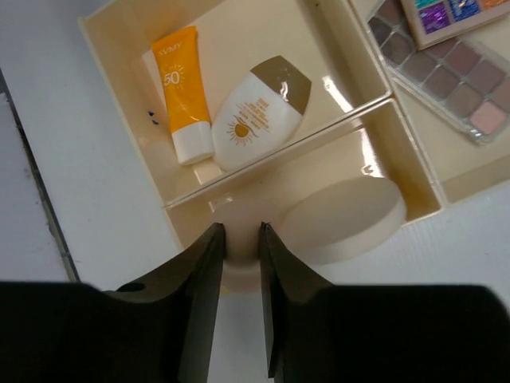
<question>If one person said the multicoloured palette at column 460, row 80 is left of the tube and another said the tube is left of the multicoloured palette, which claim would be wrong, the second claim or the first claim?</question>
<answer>the first claim</answer>
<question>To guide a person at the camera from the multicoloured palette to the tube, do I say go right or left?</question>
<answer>left</answer>
